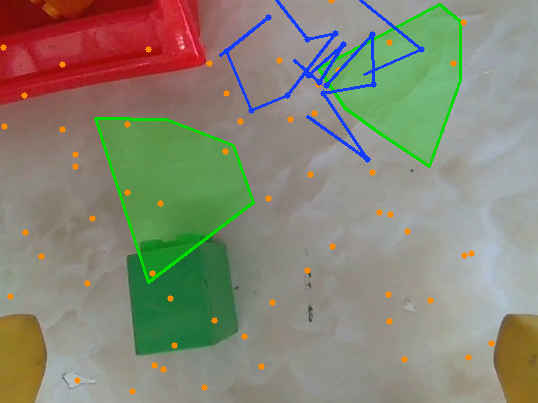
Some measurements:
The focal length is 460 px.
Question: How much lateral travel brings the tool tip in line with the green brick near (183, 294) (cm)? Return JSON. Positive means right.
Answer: {"right_cm": -3.2}

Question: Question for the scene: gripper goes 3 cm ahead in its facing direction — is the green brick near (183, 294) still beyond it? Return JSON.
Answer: {"estimate": true}

